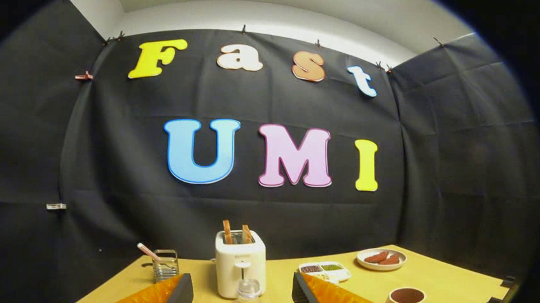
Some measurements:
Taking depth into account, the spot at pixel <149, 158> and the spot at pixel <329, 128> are 836 mm apart.
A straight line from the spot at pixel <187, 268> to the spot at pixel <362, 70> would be 1662 mm long.
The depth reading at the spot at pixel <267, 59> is 1044 mm.
